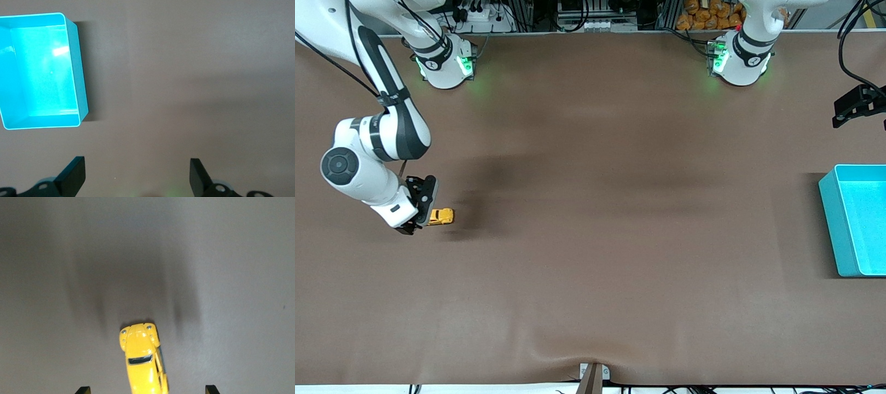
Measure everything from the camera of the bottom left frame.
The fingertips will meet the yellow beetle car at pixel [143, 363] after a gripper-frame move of 0.4in to the left, 0.1in up and 1.9in forward.
